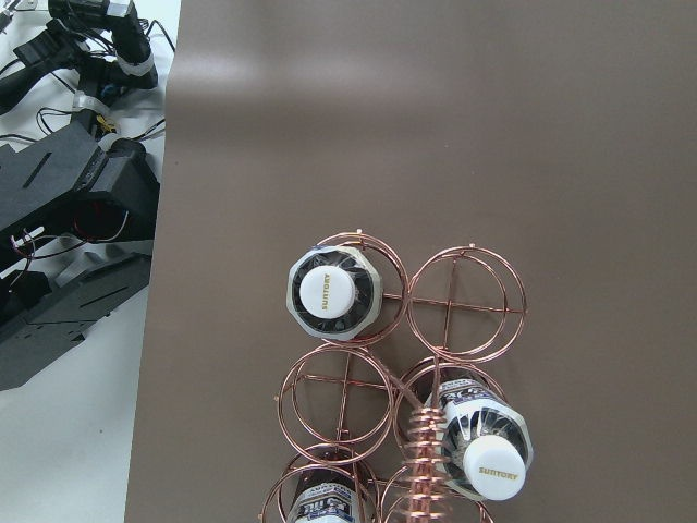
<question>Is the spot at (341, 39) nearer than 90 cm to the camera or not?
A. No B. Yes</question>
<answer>B. Yes</answer>
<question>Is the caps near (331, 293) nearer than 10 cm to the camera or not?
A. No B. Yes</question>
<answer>A. No</answer>
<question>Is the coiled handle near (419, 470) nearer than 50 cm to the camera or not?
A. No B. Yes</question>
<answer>B. Yes</answer>
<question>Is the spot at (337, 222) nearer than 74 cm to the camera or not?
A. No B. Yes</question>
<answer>B. Yes</answer>
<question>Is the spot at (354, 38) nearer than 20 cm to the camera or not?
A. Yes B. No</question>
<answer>B. No</answer>
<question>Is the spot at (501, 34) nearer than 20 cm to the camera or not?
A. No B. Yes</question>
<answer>A. No</answer>
